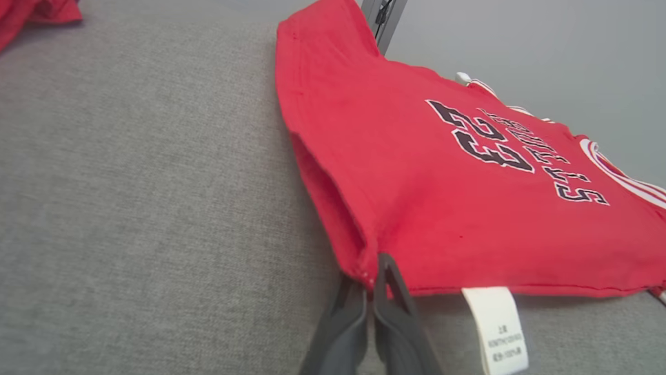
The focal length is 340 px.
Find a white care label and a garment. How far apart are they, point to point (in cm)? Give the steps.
White care label: pixel (502, 352), depth ≈ 11.5 cm
Garment: pixel (460, 184), depth ≈ 19.8 cm
Gap across the image ≈ 6.4 cm
Depth gap = 19.8 - 11.5 = 8.3 cm
Distance = √(gap across the image² + depth gap²) = √(6.4² + 8.3²) = 10.5 cm
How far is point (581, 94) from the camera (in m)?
0.717
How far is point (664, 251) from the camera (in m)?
0.239
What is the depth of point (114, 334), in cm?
11.0
